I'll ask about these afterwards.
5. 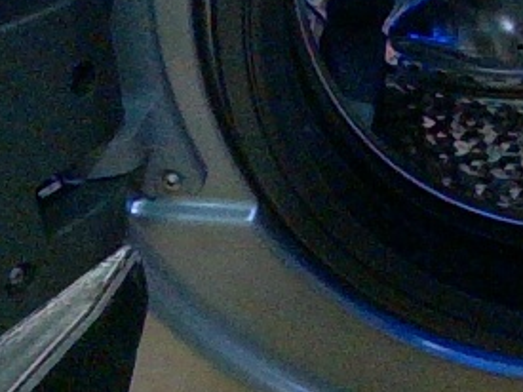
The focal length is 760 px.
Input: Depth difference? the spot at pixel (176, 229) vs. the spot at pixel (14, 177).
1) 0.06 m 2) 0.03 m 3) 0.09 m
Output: 3) 0.09 m
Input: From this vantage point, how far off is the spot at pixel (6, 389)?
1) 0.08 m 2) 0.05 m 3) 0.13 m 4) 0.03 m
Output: 1) 0.08 m
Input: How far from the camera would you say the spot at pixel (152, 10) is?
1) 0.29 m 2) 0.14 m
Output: 1) 0.29 m
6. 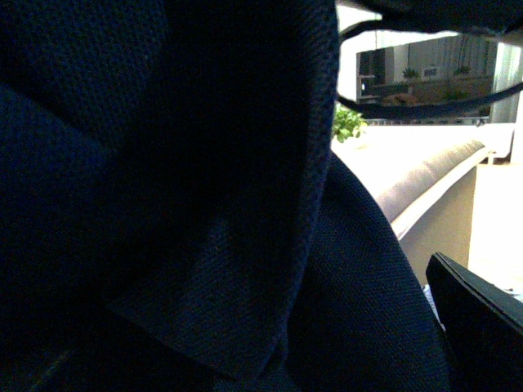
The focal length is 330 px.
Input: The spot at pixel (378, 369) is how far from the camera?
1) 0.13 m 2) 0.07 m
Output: 2) 0.07 m
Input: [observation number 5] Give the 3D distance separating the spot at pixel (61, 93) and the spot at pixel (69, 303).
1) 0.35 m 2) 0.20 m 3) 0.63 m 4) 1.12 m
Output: 2) 0.20 m
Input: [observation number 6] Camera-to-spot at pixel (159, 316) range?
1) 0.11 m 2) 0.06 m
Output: 2) 0.06 m
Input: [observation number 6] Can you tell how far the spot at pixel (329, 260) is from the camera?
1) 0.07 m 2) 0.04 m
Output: 1) 0.07 m
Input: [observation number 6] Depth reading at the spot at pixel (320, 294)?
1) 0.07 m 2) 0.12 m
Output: 1) 0.07 m
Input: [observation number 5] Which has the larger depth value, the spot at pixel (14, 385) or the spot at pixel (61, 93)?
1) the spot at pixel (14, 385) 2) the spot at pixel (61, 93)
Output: 2) the spot at pixel (61, 93)
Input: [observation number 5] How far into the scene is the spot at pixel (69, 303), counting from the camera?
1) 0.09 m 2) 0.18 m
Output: 1) 0.09 m
